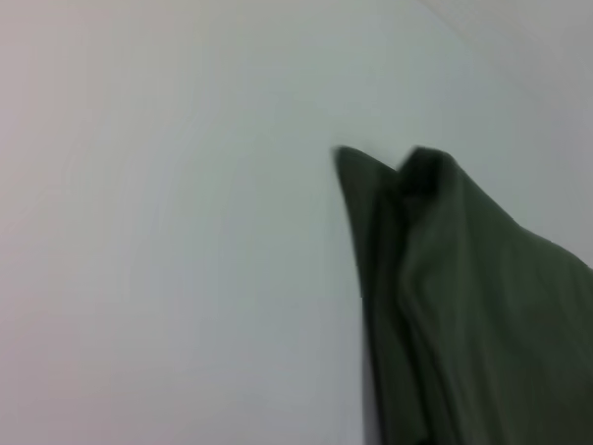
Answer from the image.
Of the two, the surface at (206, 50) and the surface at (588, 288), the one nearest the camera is the surface at (206, 50).
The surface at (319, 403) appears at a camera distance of 0.242 m.
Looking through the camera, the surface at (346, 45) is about 0.371 m away.
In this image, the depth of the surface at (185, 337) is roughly 0.211 m.
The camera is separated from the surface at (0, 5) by 0.213 m.
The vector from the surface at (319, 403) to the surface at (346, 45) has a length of 0.225 m.
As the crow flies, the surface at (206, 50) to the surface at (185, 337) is 0.139 m.
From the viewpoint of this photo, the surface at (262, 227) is 0.259 m away.
